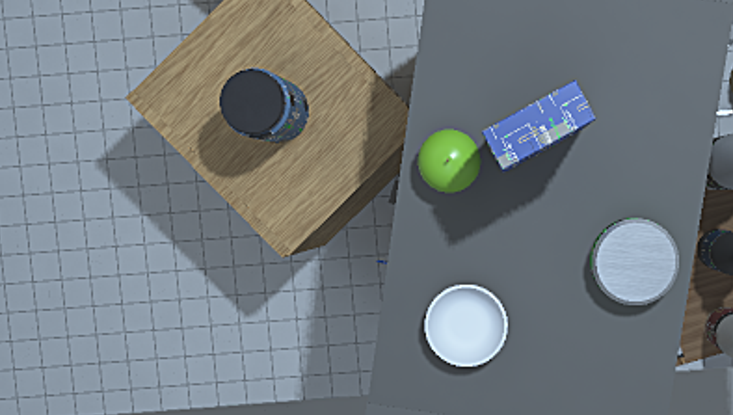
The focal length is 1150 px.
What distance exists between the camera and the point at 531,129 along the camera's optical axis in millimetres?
963

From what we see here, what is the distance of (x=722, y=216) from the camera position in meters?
1.67

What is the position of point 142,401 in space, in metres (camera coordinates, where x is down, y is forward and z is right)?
(0.294, 1.775, -0.337)

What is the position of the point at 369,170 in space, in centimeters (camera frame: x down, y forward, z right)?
(-4.6, 143.3, 0.4)

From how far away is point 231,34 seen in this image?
1.45 metres

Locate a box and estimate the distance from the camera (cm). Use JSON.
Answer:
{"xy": [538, 127], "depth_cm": 96.2}

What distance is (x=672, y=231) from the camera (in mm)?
1122

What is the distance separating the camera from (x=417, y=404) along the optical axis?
3.789 feet

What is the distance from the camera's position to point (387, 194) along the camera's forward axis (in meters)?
1.73

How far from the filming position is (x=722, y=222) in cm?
166.6

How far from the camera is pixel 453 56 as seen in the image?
1.15 meters
